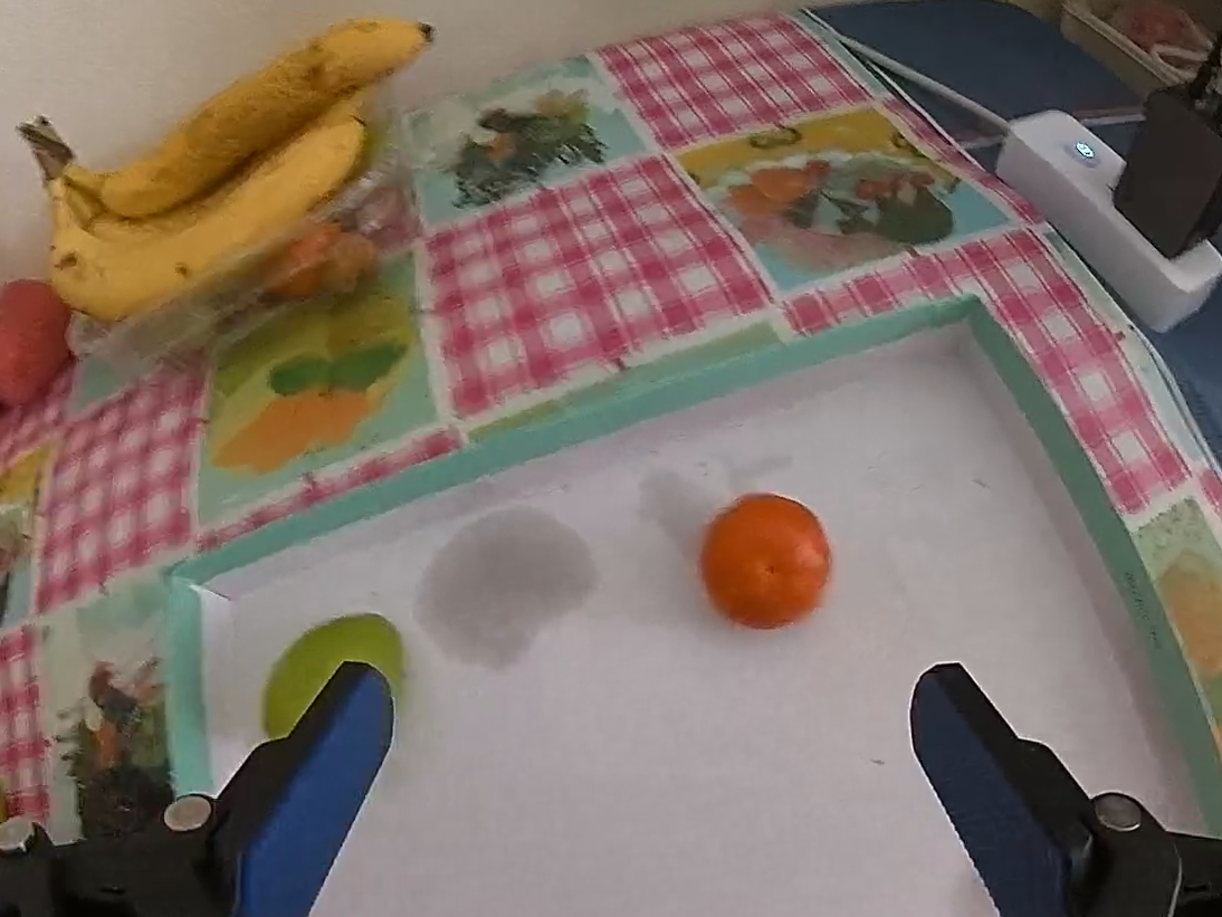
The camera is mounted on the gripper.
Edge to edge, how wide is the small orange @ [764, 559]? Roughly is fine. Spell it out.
Thirty-three millimetres.
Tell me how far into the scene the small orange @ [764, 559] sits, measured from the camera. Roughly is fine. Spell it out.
One hundred sixty-eight millimetres.
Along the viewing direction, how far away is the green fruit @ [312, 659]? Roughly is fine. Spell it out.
One hundred sixty-nine millimetres.
